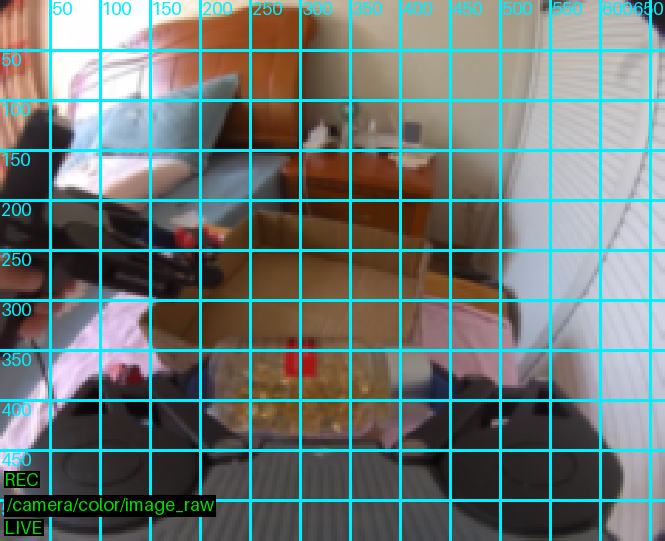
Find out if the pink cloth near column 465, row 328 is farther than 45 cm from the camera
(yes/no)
no
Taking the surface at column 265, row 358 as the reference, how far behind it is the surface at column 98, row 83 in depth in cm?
103.8
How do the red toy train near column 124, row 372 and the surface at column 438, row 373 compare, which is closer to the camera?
surface at column 438, row 373
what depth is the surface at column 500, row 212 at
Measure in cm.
112.9
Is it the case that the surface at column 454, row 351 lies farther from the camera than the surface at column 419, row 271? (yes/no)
no
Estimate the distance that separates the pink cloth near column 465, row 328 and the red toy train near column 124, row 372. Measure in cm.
40.0
